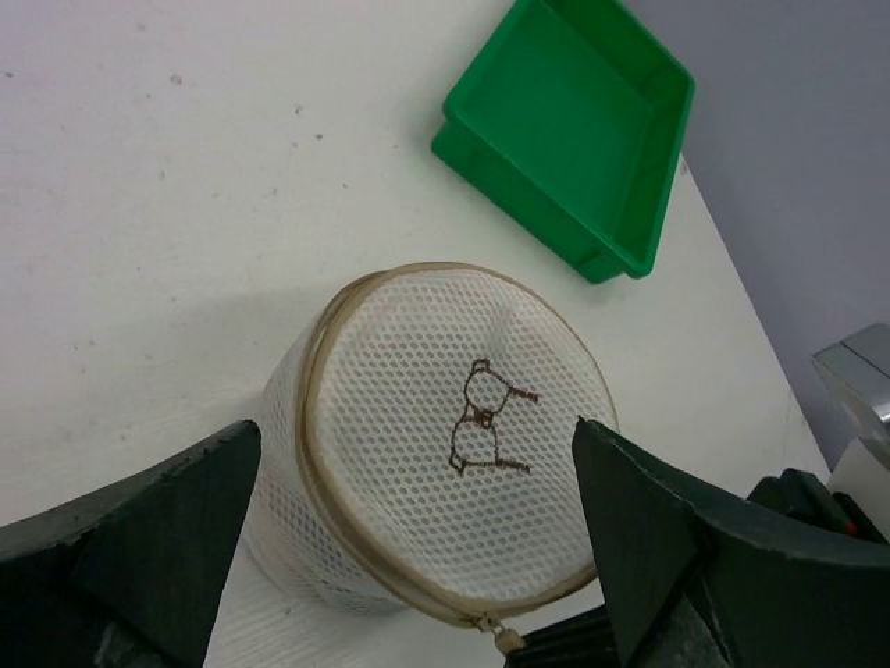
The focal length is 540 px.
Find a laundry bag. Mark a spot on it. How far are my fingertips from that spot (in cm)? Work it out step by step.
Where the fingertips would meet: at (423, 428), depth: about 14.8 cm
Laundry bag: at (422, 409), depth: about 23.8 cm
Ahead = object depth - fingertip depth = 23.8 - 14.8 = 9.0 cm
Right of the fingertips: about -0.6 cm
Down from the fingertips: about 0.7 cm
Straight-line distance = sqrt(ahead^2 + right^2 + down^2) = sqrt(9.0^2 + (-0.6)^2 + 0.7^2) = 9.0 cm
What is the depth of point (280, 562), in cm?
31.7
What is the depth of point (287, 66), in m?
0.45
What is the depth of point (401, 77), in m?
0.51
